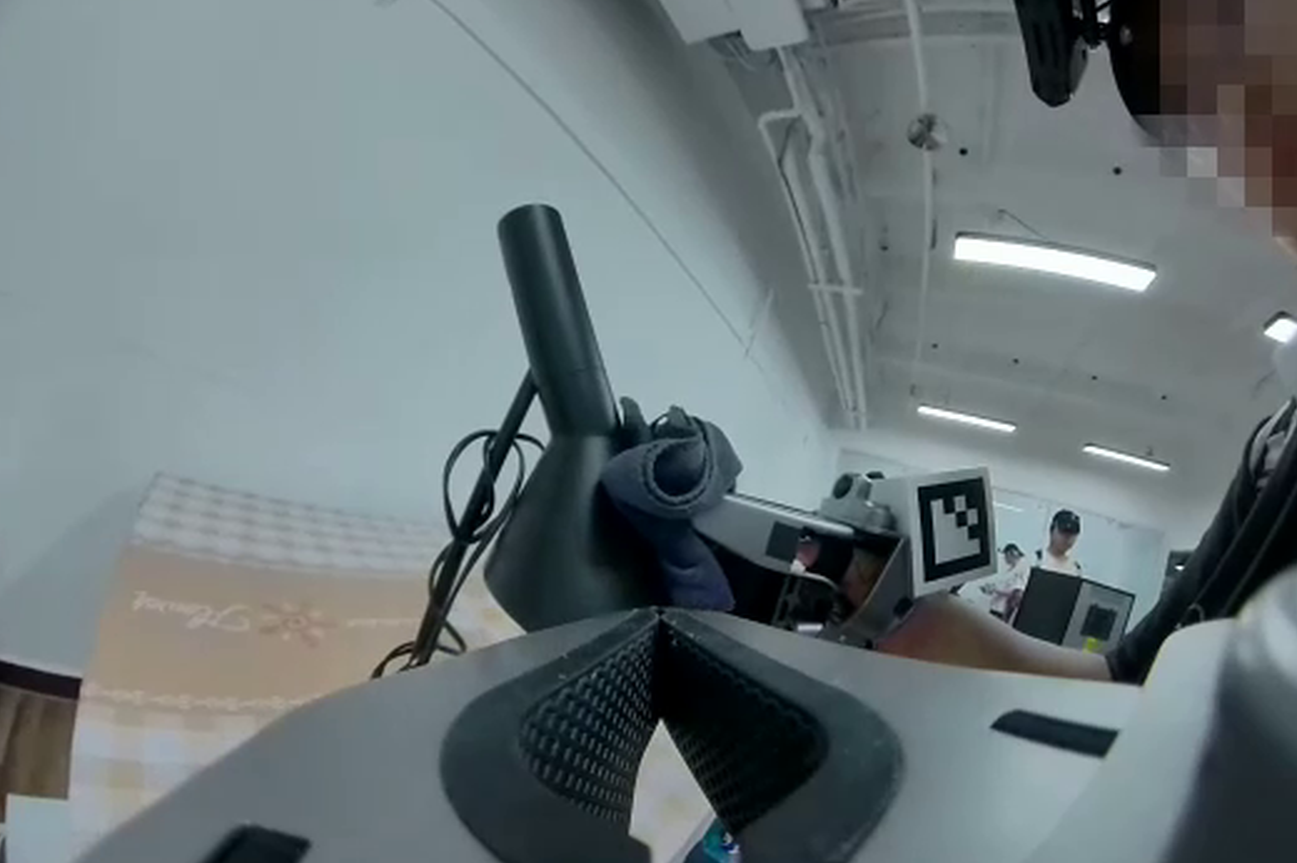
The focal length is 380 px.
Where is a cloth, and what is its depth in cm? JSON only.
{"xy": [677, 465], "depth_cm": 19.3}
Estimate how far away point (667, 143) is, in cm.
155.9
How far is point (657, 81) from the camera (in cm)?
140.1
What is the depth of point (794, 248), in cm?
310.6
